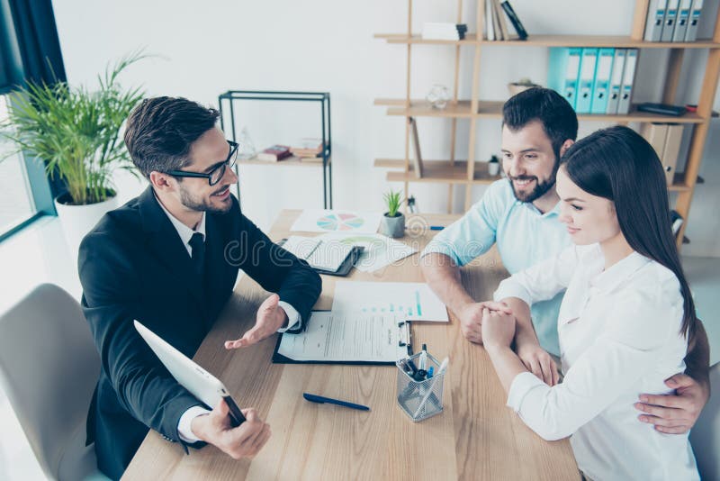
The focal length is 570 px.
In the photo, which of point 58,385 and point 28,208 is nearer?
point 58,385

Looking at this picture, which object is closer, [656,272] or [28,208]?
[656,272]

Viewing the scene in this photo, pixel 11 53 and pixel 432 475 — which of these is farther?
pixel 11 53

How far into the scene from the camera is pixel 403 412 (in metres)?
1.18

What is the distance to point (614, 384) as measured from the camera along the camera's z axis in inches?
42.6

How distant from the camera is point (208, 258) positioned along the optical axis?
5.19 feet

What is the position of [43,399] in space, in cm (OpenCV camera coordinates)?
(-76, 38, 138)

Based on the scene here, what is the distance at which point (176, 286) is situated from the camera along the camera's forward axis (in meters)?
1.45

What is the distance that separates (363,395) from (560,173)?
65 centimetres

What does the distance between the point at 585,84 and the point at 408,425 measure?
2666 millimetres

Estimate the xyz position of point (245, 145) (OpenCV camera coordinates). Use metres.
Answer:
(-0.73, -0.60, 3.62)

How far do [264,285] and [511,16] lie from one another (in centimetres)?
225

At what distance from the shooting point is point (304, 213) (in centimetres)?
223

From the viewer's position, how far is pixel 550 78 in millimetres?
3400

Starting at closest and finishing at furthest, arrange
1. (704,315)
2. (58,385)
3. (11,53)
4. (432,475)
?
(432,475)
(58,385)
(704,315)
(11,53)

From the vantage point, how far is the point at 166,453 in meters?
1.10

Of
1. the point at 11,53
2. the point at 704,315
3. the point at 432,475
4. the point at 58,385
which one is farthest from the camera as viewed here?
the point at 11,53

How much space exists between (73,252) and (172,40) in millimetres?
1457

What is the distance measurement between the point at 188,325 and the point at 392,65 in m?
2.51

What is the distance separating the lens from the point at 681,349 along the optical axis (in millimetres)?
1176

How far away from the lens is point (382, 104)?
337 cm

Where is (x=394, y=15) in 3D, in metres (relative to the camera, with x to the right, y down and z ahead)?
(0.21, -1.34, 3.41)

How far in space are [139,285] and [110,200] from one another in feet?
6.86
